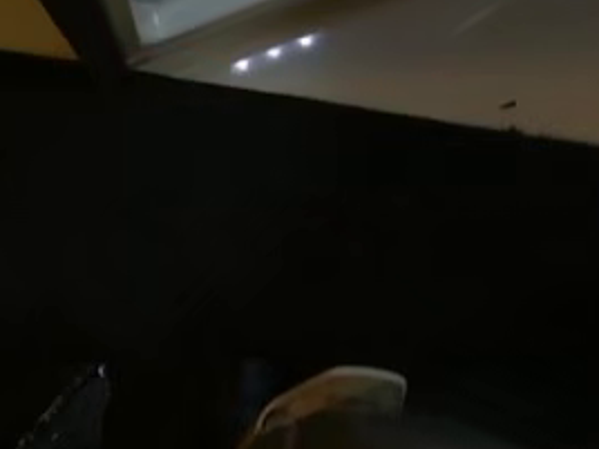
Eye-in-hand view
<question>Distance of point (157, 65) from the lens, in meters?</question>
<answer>0.681 metres.</answer>
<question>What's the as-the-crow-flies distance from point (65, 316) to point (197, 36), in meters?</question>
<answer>0.226 metres.</answer>
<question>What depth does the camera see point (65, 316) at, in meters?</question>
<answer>0.658 metres.</answer>
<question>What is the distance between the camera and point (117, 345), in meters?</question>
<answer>0.660 metres.</answer>
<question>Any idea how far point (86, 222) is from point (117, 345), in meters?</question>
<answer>0.093 metres.</answer>
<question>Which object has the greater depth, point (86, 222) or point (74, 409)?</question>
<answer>Point (86, 222).</answer>
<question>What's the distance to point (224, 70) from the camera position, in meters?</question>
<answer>0.690 metres.</answer>
